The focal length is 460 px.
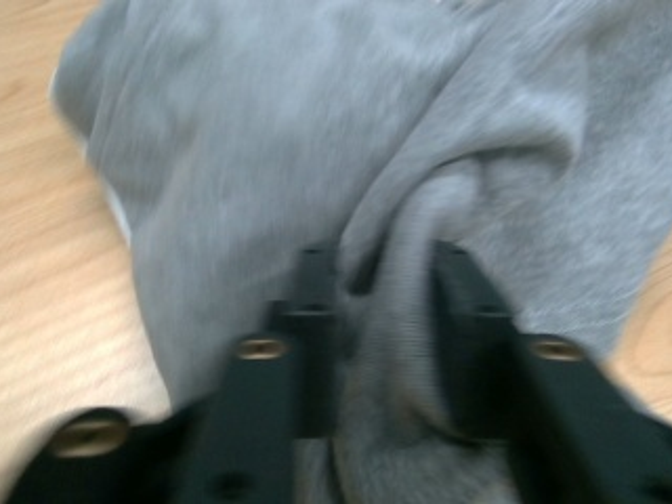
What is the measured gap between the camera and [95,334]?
0.474 ft

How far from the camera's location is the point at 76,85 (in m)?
0.143

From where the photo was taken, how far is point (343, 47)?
0.113 m

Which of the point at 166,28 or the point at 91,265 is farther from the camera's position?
the point at 91,265

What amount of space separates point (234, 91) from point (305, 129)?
2.2 centimetres

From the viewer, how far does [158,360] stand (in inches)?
4.74

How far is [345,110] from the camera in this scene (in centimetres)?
10.8

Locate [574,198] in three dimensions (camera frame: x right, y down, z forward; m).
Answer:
(0.066, -0.015, 0.126)

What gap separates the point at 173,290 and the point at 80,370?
5.2cm

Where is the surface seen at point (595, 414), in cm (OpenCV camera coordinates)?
(3.2, 2.0, 5.6)

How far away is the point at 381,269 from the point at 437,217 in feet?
0.058

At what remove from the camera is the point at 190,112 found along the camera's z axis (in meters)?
0.119

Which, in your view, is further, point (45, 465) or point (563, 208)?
point (563, 208)

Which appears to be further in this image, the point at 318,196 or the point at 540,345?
the point at 318,196

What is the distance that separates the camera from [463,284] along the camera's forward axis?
0.087 m

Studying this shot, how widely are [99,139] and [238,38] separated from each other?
0.056m

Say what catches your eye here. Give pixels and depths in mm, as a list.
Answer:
- cloth (311,127): 108 mm

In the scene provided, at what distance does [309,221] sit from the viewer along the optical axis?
11.1 cm
